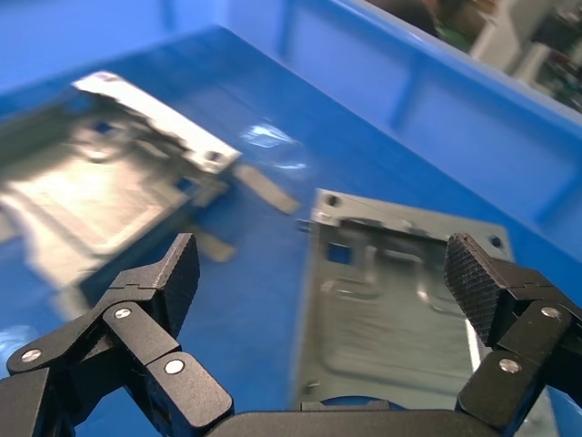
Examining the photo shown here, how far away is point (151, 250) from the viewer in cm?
23.6

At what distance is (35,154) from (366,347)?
0.786 ft

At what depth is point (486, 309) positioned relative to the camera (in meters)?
0.120

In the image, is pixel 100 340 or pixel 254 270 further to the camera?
pixel 254 270

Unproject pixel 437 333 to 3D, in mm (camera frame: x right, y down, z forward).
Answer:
(83, 65, 222)

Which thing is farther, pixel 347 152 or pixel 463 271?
pixel 347 152

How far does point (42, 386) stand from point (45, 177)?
0.208 meters

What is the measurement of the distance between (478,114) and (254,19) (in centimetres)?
22.4

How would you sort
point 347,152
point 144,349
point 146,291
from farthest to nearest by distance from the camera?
point 347,152 → point 146,291 → point 144,349

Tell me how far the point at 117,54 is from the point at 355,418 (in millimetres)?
364

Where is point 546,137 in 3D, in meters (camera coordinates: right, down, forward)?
(0.170, -0.054, 0.259)

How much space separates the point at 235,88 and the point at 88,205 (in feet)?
0.569

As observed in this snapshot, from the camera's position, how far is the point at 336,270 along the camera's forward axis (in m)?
0.237

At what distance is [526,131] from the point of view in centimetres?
26.6

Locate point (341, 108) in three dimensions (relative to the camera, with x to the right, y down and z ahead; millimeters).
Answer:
(46, -99, 357)

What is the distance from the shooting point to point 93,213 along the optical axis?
9.26 inches

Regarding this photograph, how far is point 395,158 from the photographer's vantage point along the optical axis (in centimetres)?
32.8

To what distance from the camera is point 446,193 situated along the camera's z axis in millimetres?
311

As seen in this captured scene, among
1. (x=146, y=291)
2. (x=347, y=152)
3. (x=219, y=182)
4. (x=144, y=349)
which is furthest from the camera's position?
(x=347, y=152)

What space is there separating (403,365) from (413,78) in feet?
0.691

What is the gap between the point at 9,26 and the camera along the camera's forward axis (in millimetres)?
265

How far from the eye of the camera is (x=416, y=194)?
30.7 cm

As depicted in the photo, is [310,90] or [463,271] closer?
[463,271]
